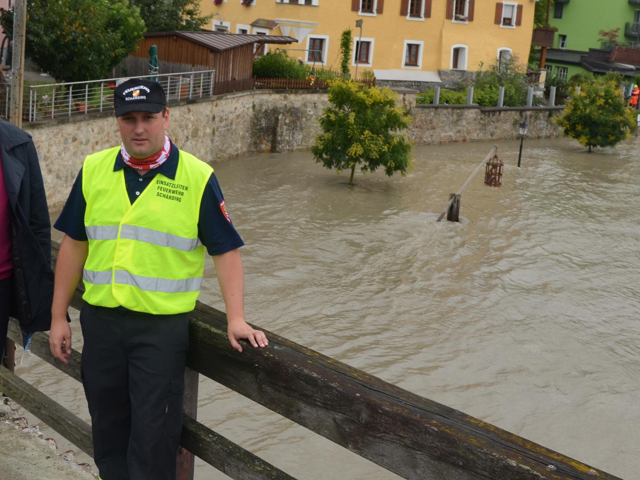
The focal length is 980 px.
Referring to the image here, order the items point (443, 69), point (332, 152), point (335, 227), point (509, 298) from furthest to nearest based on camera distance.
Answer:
point (443, 69), point (332, 152), point (335, 227), point (509, 298)

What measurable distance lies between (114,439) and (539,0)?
54.8 m

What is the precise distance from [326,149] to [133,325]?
2785 cm

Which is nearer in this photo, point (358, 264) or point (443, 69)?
point (358, 264)

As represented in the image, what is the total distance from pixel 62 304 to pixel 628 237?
2630cm

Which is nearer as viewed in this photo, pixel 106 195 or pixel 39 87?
pixel 106 195

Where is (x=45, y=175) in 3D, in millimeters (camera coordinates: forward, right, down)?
(22602, -6361, -1507)

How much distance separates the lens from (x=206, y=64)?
32.3 metres

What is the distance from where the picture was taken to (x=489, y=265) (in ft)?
77.4

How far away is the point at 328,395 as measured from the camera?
9.66 feet

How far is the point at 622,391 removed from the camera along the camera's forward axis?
52.1 ft

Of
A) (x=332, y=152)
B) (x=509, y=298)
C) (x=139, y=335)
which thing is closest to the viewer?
(x=139, y=335)

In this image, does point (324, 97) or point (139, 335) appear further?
point (324, 97)

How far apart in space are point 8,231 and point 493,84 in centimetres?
4377

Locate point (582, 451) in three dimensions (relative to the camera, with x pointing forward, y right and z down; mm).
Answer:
(13422, 3554, 2858)

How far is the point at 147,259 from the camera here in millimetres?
3250

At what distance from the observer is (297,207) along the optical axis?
27.6m

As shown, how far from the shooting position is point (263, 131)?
35.3 meters

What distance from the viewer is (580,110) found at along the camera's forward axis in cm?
4299

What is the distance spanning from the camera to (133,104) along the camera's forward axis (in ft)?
10.7

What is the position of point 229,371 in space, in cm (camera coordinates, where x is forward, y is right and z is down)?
(327, -30, 44)

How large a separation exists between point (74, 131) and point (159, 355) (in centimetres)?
2168

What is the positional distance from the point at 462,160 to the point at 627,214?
8.39 m
